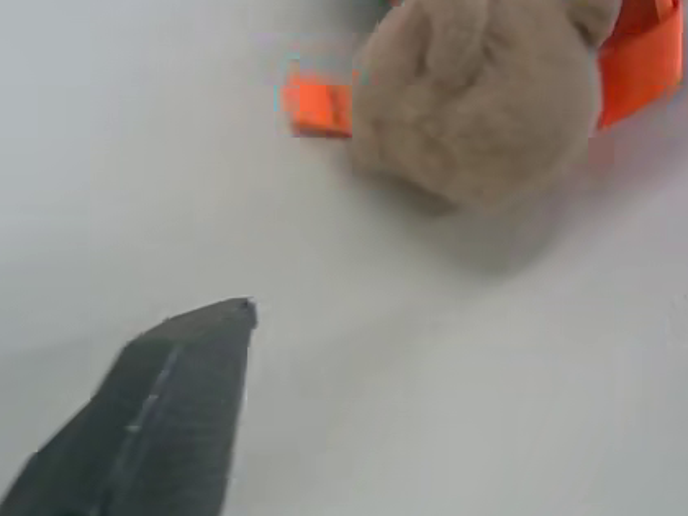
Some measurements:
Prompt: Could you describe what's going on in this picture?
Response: A fuzzy brown plush toy sits on a pale, plain surface near the top of the view, with bright orange pieces showing on either side of it. A dark, pointed gripper finger reaches in from the lower left. The picture is somewhat blurry.

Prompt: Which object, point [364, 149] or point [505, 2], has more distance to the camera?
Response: Point [364, 149].

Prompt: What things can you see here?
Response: I can see a brown plush toy, some bright orange pieces beside it, a dark gripper finger and a pale surface.

